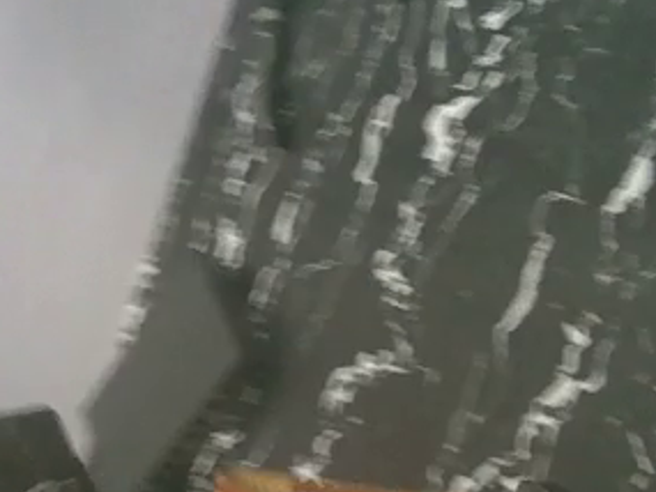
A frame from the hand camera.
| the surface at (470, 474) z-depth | 46cm |
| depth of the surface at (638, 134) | 45cm |
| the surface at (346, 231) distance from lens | 58cm |
